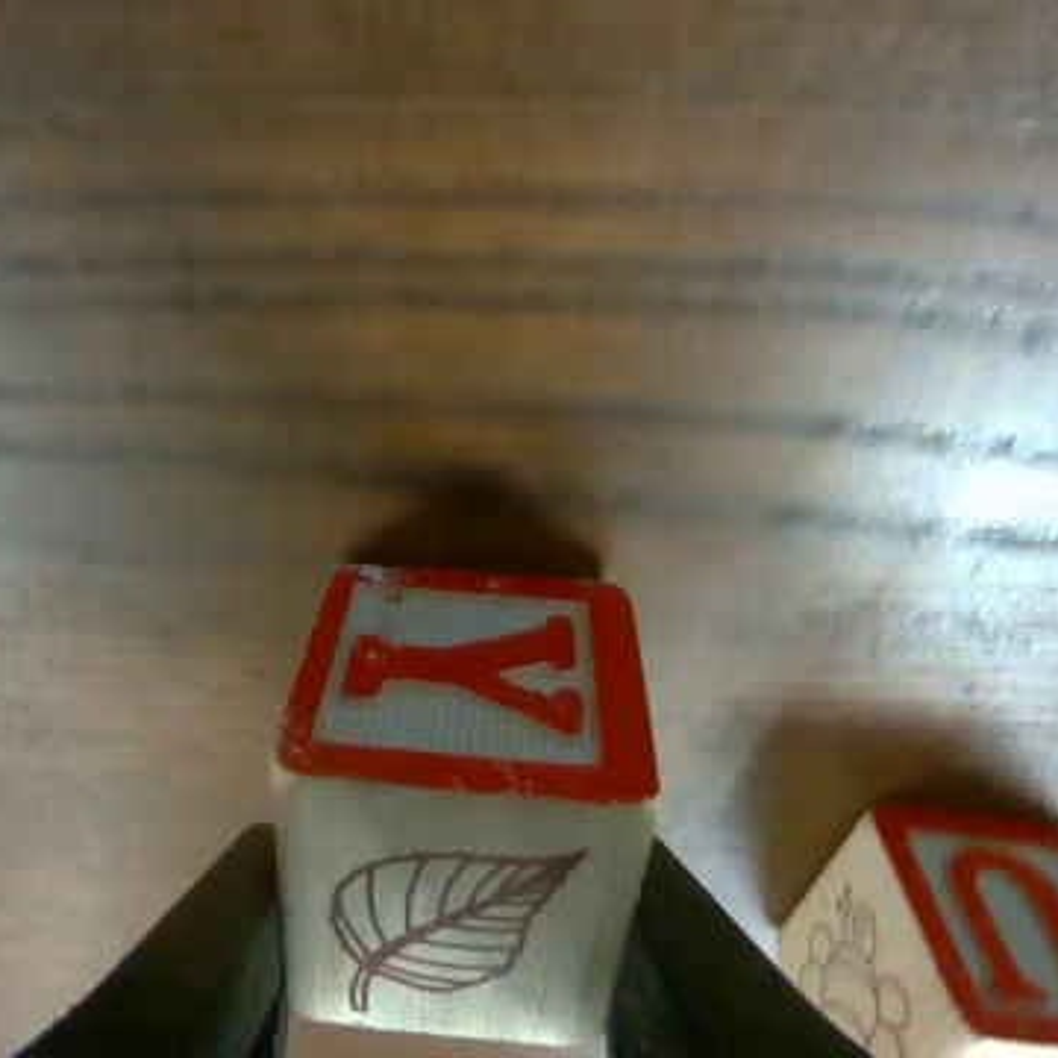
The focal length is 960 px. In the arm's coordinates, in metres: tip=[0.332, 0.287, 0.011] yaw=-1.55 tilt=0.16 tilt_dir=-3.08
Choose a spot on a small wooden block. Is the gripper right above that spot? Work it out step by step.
Small wooden block: pixel (459, 794)
Going straight down, the gripper lands at: (442, 875)
Gap right in the image ≈ 0.002 m
Gap up in the image ≈ 0.025 m
Image right, in the arm's axes = (cos(yaw), sin(yaw)) = (cos(-1.55), sin(-1.55)) = (0.021, -1.000)
Image up, in the arm's axes = (-sin(yaw), cos(yaw)) = (1.000, 0.021)
Move = gap right × image right + gap up × image up = 0.002 × (0.021, -1.000) + 0.025 × (1.000, 0.021) = (0.025, -0.001) m
Goal = tip + move = (0.332, 0.287) + (0.025, -0.001) = (0.357, 0.286) m
Length of the move = √(0.025² + (-0.001)²) = 0.025 m
Lined up (within 0.02 m)? 0.025 ≥ 0.02, so no
